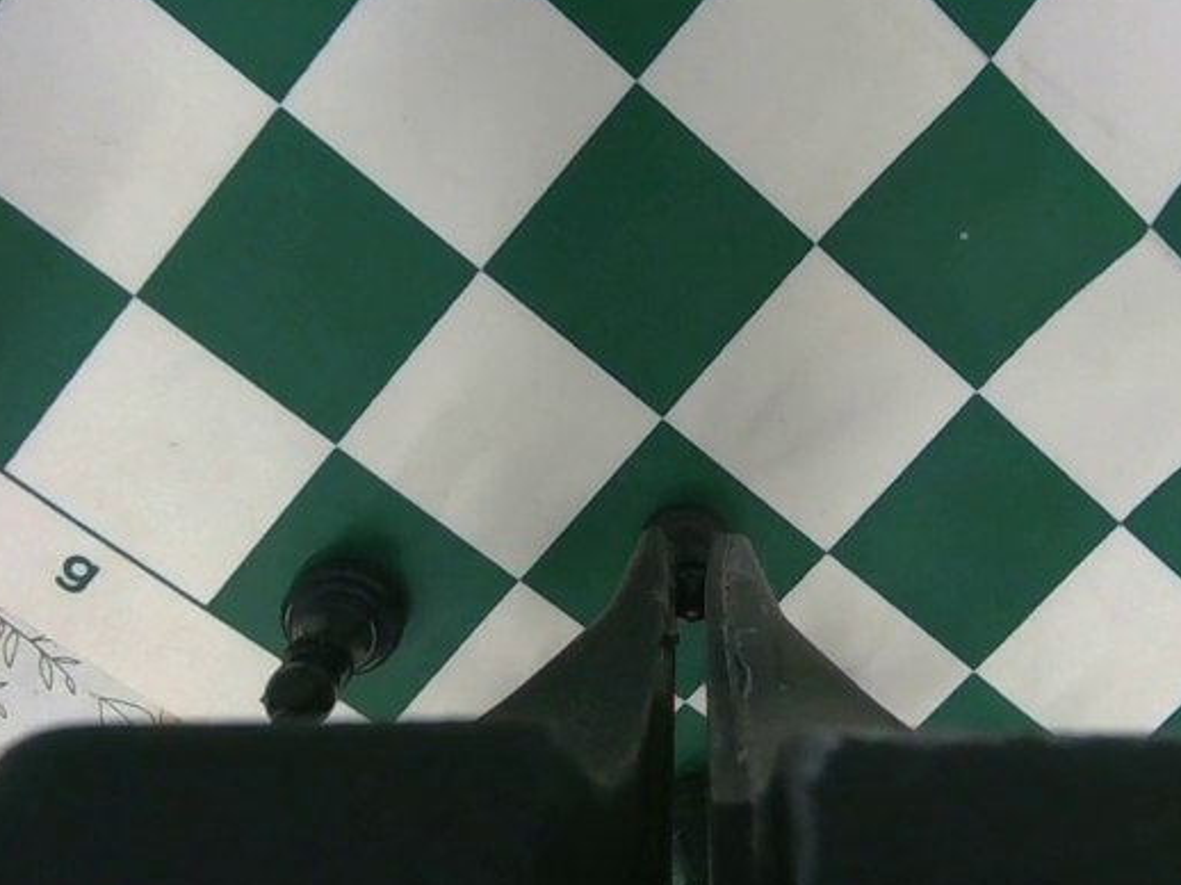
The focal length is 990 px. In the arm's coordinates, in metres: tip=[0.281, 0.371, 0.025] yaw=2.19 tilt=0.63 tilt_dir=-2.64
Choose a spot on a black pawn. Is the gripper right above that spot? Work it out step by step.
Black pawn: at (343, 614)
Spot straight below the gripper: (692, 516)
Gap right in the picture ≈ -0.056 m
Gap up in the picture ≈ -0.012 m
Picture right, in the arm's axes = (cos(yaw), sin(yaw)) = (cos(2.19), sin(2.19)) = (-0.580, 0.814)
Picture up, in the arm's axes = (-sin(yaw), cos(yaw)) = (-0.814, -0.580)
Move = gap right × picture right + gap up × picture up = -0.056 × (-0.580, 0.814) + (-0.012) × (-0.814, -0.580) = (0.042, -0.039) m
Target = tip + move = (0.281, 0.371) + (0.042, -0.039) = (0.323, 0.332) m
Distance to move = √(0.042² + (-0.039)²) = 0.057 m
Lined up (within 0.02 m)? 0.057 ≥ 0.02, so no
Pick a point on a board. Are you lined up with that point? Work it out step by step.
Board: at (436, 217)
Spot straight below the gripper: (692, 516)
Gap right in the picture ≈ -0.038 m
Gap up in the picture ≈ 0.049 m
Picture right, in the arm's axes = (cos(yaw), sin(yaw)) = (cos(2.19), sin(2.19)) = (-0.580, 0.814)
Picture up, in the arm's axes = (-sin(yaw), cos(yaw)) = (-0.814, -0.580)
Move = gap right × picture right + gap up × picture up = -0.038 × (-0.580, 0.814) + 0.049 × (-0.814, -0.580) = (-0.018, -0.059) m
Target = tip + move = (0.281, 0.371) + (-0.018, -0.059) = (0.263, 0.312) m
Distance to move = √((-0.018)² + (-0.059)²) = 0.062 m
Lined up (within 0.02 m)? 0.062 ≥ 0.02, so no
